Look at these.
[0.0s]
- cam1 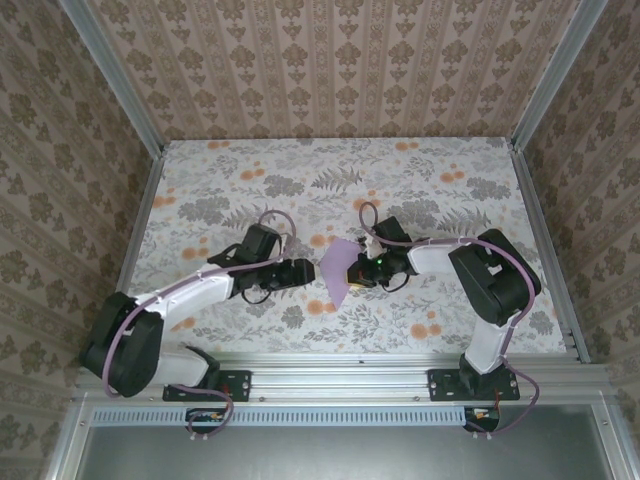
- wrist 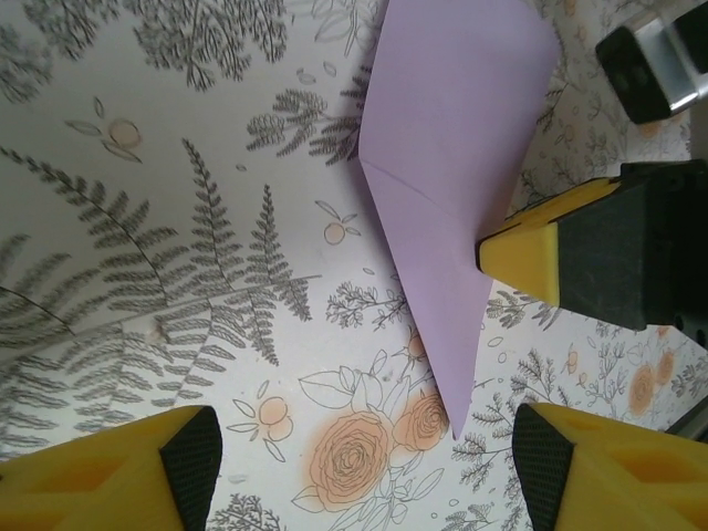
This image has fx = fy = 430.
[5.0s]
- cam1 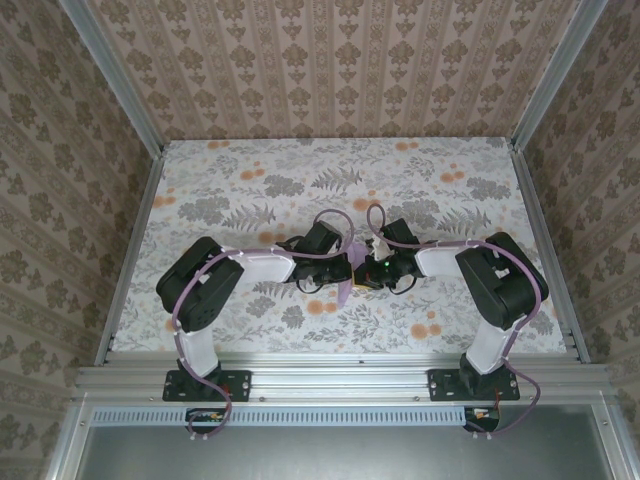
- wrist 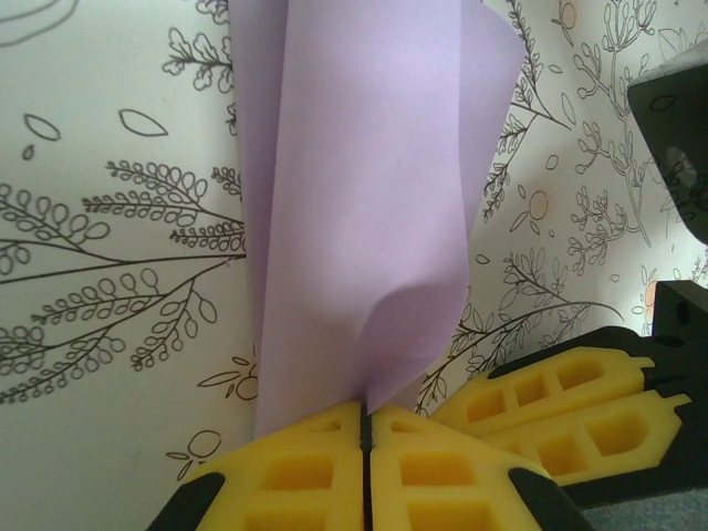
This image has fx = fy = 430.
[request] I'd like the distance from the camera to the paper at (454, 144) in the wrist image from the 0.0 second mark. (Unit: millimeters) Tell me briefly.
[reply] Approximately 187 mm.
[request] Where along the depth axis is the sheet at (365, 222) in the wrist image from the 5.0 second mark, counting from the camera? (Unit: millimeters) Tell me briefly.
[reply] It's about 82 mm away.
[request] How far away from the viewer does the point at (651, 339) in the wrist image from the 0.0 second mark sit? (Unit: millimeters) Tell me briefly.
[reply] Roughly 322 mm from the viewpoint.
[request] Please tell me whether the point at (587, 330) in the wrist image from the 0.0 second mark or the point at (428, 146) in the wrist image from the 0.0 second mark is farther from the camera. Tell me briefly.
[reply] My answer is the point at (587, 330) in the wrist image from the 0.0 second mark.
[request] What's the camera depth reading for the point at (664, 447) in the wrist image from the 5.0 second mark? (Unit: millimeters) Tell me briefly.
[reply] That's 74 mm.
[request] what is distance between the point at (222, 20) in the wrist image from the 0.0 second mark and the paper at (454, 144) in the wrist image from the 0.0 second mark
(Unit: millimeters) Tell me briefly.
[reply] About 103 mm.
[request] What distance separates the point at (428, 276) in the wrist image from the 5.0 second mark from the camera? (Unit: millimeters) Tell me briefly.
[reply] 94 mm or so.
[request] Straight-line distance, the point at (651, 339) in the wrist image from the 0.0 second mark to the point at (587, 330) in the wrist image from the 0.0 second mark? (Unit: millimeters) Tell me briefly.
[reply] My estimate is 95 mm.
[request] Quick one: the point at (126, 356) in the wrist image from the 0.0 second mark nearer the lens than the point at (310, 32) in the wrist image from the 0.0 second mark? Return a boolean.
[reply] True
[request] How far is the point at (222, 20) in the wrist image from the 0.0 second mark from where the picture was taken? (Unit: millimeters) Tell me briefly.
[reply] About 130 mm.
